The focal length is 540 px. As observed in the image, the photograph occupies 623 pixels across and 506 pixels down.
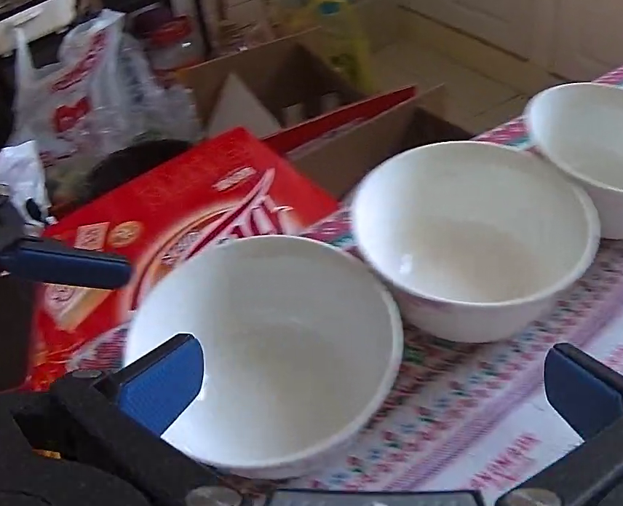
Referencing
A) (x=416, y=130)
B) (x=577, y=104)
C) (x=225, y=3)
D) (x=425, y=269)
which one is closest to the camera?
(x=425, y=269)

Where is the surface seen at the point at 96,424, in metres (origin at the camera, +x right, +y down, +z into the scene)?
(-0.034, 0.027, 0.079)

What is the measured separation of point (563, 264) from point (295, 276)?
4.78 inches

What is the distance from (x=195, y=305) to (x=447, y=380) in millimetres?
118

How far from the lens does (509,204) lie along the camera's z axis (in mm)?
266

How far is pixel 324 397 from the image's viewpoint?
220 millimetres

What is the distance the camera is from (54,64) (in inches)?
41.05

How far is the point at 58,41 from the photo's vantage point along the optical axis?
1.065 metres

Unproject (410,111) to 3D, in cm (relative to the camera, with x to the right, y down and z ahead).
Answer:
(14.6, -21.2, 78.4)

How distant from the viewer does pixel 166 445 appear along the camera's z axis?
7.4 centimetres

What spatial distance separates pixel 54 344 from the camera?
1.527 feet

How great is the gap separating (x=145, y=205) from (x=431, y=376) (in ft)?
1.456

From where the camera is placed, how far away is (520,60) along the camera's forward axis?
134.7 centimetres

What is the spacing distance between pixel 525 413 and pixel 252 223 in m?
0.368

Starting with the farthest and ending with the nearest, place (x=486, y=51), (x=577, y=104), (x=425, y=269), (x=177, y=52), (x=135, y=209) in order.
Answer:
(x=486, y=51) > (x=177, y=52) > (x=135, y=209) > (x=577, y=104) > (x=425, y=269)

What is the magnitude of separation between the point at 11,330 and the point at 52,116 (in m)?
0.733

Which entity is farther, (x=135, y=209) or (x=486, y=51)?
(x=486, y=51)

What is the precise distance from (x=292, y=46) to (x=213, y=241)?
631mm

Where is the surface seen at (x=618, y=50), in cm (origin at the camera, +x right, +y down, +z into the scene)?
(70.5, -46.7, 104.9)

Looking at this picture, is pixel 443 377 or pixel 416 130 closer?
pixel 443 377

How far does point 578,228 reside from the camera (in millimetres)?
229

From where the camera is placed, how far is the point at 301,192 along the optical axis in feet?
1.839

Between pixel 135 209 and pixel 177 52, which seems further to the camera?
pixel 177 52
